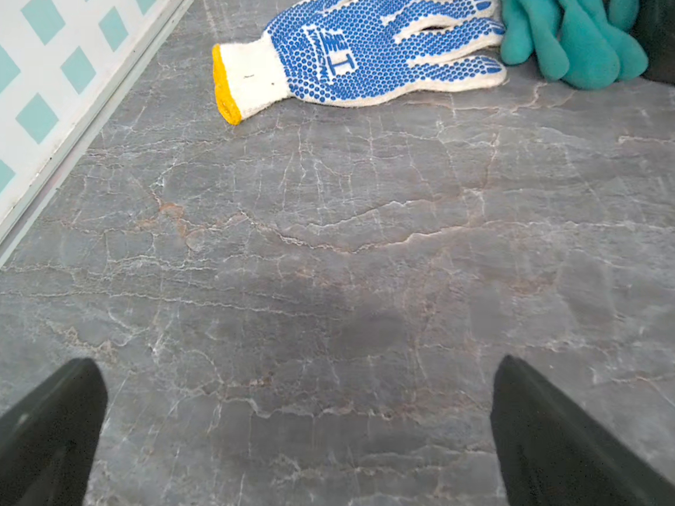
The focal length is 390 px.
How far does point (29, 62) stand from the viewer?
0.281 meters

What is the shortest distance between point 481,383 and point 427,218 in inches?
3.17

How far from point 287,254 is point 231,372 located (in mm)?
64

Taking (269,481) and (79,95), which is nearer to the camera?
(269,481)

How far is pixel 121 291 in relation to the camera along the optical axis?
0.207m

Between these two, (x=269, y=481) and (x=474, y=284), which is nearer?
(x=269, y=481)

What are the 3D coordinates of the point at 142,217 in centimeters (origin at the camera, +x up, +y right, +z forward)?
(2.1, -12.1, 22.8)

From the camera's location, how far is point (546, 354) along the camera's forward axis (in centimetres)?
18.9

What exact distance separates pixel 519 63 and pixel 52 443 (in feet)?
0.973

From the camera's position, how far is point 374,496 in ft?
0.543

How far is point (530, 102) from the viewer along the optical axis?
0.835 ft

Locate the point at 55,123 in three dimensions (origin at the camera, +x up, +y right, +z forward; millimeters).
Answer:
(109, -255, 317)

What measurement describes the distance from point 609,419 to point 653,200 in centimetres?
11.2

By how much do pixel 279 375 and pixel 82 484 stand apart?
0.353 ft

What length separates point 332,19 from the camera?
0.963 ft

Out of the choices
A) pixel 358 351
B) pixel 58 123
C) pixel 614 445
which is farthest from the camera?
pixel 58 123

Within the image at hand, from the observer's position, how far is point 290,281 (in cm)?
20.7

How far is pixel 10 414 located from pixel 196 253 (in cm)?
15.2

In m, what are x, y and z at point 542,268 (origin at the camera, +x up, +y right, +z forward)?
(-0.006, 0.099, 0.207)

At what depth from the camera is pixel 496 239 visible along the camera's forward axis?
0.214 m

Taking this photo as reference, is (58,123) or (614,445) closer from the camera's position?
(614,445)

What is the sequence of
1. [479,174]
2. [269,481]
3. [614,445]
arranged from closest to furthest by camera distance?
[614,445]
[269,481]
[479,174]

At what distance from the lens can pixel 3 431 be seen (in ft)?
0.211
